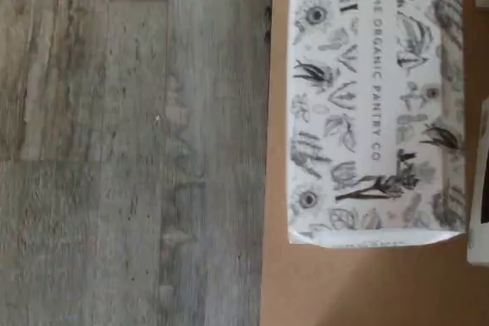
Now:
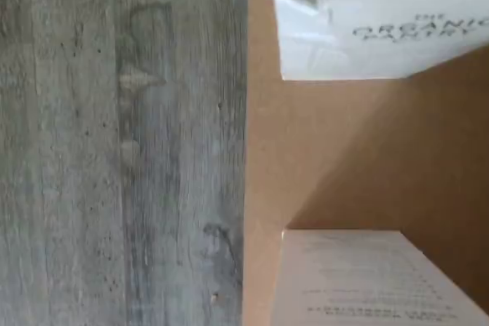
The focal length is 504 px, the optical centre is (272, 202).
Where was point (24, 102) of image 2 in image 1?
[86, 254]
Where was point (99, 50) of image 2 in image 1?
[148, 216]
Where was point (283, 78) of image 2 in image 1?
[290, 242]
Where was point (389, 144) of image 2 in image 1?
[371, 292]
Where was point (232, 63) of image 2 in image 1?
[250, 225]
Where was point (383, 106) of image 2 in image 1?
[365, 263]
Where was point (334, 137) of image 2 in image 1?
[328, 286]
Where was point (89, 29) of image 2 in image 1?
[142, 200]
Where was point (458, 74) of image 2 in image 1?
hidden
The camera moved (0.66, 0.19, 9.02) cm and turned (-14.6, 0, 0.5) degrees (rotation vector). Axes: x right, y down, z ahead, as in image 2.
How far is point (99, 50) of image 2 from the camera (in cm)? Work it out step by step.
Match in image 1: (148, 216)
Lens distortion: small
With the camera's turn undone = (148, 216) rotated by (14.6, 0, -0.5) degrees = (144, 87)
Parallax in x = 144 - 99 = 45 px
Pixels from centre = 144 - 272 = -128 px
Depth = (focal length · move right - pixels from centre · move ahead) / parallax = (504 · 0.66 - (-128) · 9.02) / 45 = (332.64 - (-1154.56)) / 45 = 1487.2 / 45 = 33.0 cm
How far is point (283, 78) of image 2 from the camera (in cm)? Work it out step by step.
Match in image 1: (290, 242)
Lens distortion: small
With the camera's turn undone = (290, 242) rotated by (14.6, 0, -0.5) degrees = (290, 112)
Parallax in y = 112 - 78 = 34 px
Pixels from centre = 112 - 202 = -90 px
Depth = (focal length · move down - pixels from centre · move ahead) / parallax = (504 · 0.19 - (-90) · 9.02) / 34 = (95.76 - (-811.8)) / 34 = 907.56 / 34 = 26.7 cm
